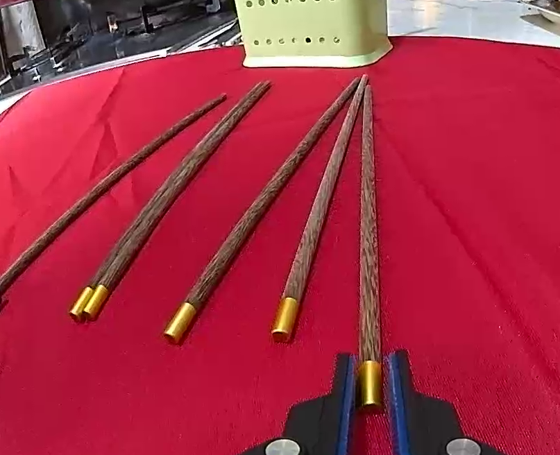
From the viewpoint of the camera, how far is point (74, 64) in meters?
0.691

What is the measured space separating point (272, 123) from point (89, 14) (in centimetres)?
106.6

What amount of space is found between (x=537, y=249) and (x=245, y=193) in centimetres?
14.5

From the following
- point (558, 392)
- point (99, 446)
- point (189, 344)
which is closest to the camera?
point (558, 392)

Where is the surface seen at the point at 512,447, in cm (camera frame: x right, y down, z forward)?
(6.3, 6.2, 9.6)

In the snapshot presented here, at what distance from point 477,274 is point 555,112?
174mm

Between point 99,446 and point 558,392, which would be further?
point 99,446

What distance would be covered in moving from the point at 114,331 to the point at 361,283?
0.103m

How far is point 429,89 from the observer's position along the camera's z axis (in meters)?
0.292

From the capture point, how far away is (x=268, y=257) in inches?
7.13

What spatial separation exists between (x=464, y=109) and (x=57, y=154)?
0.336m

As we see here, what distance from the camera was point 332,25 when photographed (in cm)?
34.3

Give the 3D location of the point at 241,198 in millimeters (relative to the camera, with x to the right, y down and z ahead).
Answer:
(-20, -15, 221)

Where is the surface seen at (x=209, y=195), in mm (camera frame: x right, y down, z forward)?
(-39, -18, 231)

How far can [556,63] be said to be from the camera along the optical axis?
31.6 cm

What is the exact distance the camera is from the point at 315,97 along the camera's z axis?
0.313m

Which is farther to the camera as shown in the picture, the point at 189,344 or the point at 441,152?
the point at 441,152

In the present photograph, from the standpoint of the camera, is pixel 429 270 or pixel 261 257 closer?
pixel 429 270

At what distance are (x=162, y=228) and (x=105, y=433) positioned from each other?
111 mm

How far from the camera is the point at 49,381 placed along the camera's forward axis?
5.99 inches

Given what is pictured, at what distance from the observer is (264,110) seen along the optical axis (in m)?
0.310

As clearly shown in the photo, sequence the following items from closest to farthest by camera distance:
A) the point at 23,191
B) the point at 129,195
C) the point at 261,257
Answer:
the point at 261,257
the point at 129,195
the point at 23,191

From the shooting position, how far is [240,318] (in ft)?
0.519
